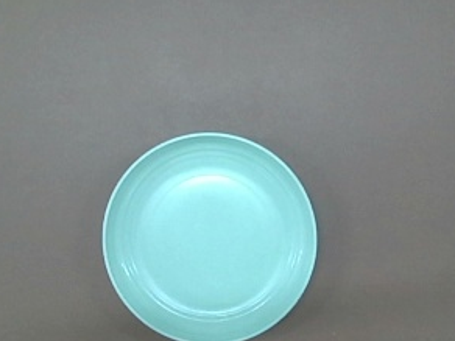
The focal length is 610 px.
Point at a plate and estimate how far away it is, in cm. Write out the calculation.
Pixel: (209, 218)
Edges: (103, 239), (315, 239)
Apparent span = 315 - 103 = 212 px
Real span: about 19.6 cm
Distance = focal length * real span / apparent span = 610 * 19.6 / 212 = 56.4 cm
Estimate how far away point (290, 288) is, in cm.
56.6
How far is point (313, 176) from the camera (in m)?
0.58
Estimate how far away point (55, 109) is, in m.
0.57
